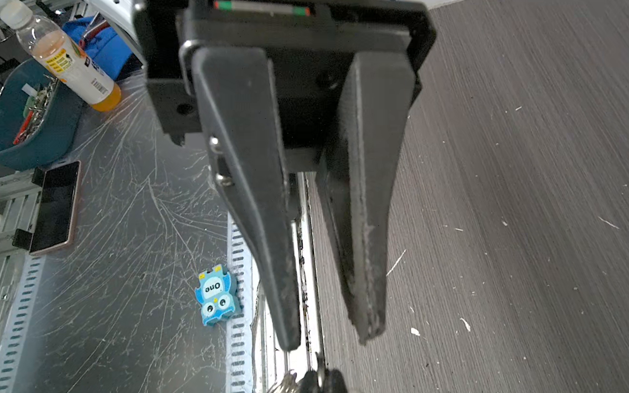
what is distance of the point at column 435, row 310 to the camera Maybe 39.3 cm.
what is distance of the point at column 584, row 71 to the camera Maybe 48.0 cm.
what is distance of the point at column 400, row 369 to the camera Maybe 37.6 cm.
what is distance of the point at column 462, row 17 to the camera Maybe 57.6 cm.
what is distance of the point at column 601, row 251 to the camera Maybe 37.8 cm.
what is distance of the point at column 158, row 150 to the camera Maybe 59.9 cm.
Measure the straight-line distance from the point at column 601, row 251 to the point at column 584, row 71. ~26.7 cm
